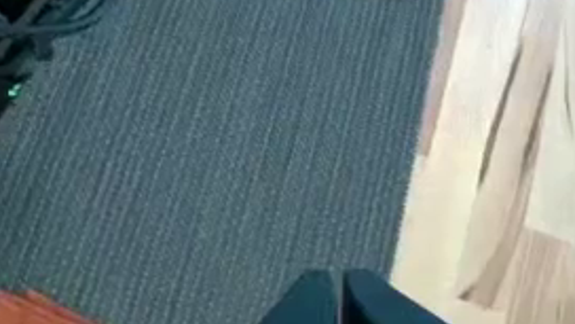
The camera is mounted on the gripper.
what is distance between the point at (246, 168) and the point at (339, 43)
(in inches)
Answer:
5.6 in
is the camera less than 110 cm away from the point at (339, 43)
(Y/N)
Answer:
Y
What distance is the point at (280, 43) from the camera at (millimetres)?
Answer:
574 mm
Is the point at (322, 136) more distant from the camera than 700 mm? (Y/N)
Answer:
N
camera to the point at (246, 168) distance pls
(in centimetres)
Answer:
52.8 cm
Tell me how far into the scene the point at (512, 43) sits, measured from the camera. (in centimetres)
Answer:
62.5 cm
